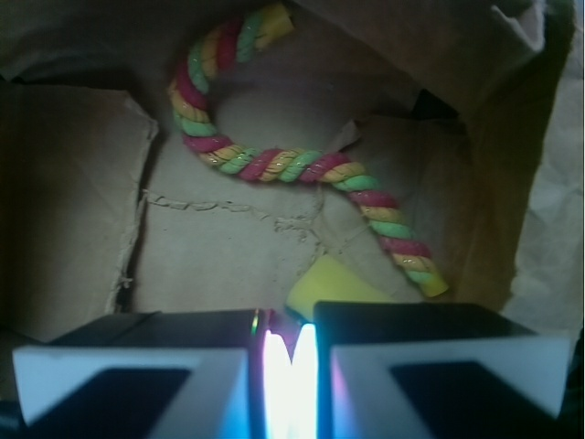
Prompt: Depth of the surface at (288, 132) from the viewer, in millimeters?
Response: 177

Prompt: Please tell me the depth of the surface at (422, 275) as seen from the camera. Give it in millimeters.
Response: 168

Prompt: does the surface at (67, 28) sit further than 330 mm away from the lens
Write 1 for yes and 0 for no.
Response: 0

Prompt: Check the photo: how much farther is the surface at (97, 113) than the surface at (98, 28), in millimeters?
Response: 26

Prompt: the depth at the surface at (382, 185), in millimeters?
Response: 175

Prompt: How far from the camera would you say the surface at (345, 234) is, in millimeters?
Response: 178

